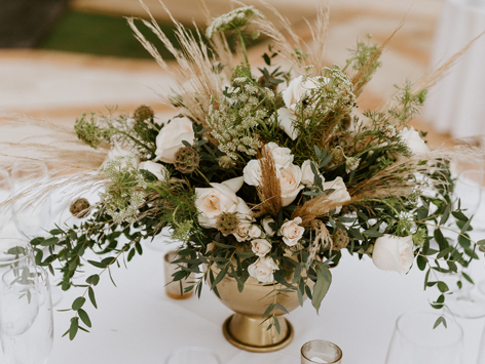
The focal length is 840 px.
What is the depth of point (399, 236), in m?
1.212
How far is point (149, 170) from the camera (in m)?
1.208
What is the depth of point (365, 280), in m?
1.503
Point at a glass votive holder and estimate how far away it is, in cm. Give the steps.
Location: (175, 285)
Endpoints: (168, 252), (182, 298)
Apparent size = sqrt((182 - 168)^2 + (298 - 252)^2) = 48 px
True size ≈ 8.2 cm
Distance = focal length * true size / apparent size = 840 * 8.2 / 48 = 143.5 cm
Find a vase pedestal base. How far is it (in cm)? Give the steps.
Location: (257, 333)
Endpoints: (222, 329), (292, 338)
Apparent size = sqrt((292 - 222)^2 + (338 - 329)^2) = 71 px
True size ≈ 11.1 cm
Distance = focal length * true size / apparent size = 840 * 11.1 / 71 = 131.3 cm
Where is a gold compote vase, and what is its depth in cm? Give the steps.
Location: (254, 313)
Endpoints: (213, 266), (283, 347)
Apparent size = sqrt((283 - 213)^2 + (347 - 266)^2) = 107 px
True size ≈ 16.8 cm
Distance = focal length * true size / apparent size = 840 * 16.8 / 107 = 131.9 cm
